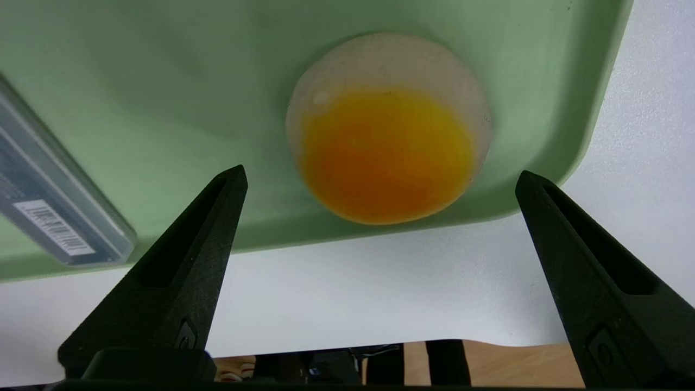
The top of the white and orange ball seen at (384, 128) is 35 mm above the table.
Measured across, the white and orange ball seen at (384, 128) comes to 63 mm.
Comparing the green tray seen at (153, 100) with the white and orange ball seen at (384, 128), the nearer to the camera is the white and orange ball.
